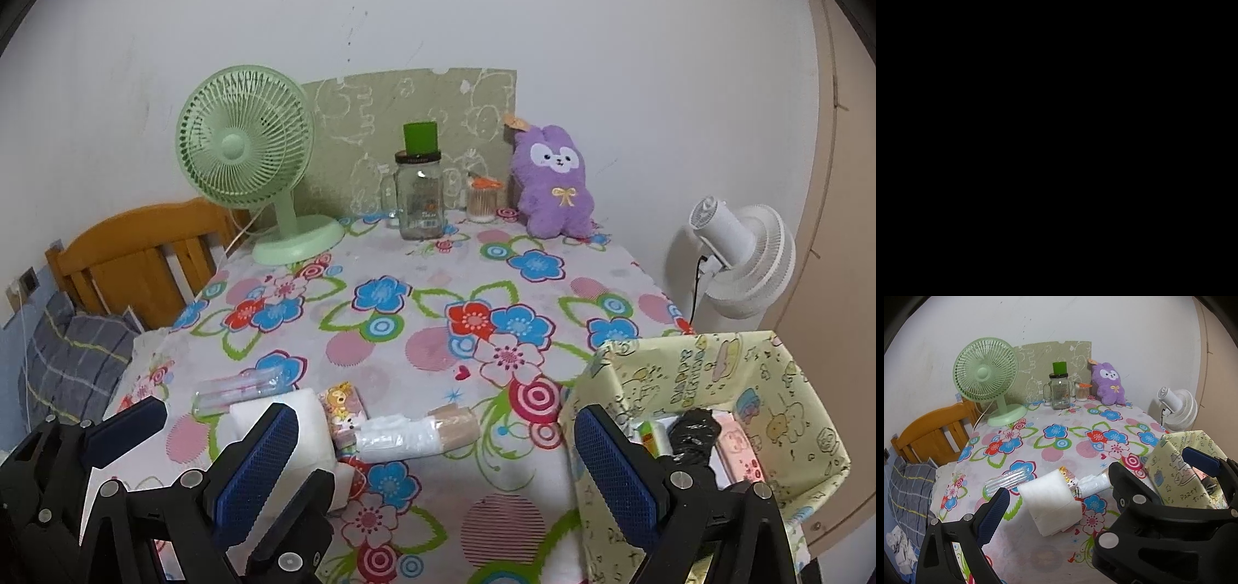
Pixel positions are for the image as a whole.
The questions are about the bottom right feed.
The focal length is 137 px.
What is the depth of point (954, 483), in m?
0.259
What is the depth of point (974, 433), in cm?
43.8
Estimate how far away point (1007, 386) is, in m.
0.370
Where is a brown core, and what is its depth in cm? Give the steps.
Location: (1094, 484)
Endpoints: (1090, 474), (1097, 493)
Size in pixels = √((1097 − 1090)² + (493 − 474)²) = 20 px
Real size ≈ 3.6 cm
Distance = focal length × real size ÷ size in pixels = 137 × 3.6 ÷ 20 = 24.7 cm
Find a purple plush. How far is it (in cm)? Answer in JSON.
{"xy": [1109, 384], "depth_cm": 50.0}
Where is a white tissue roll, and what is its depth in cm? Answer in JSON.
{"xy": [1052, 506], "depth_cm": 18.2}
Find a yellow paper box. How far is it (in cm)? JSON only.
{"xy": [1176, 473], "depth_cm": 15.9}
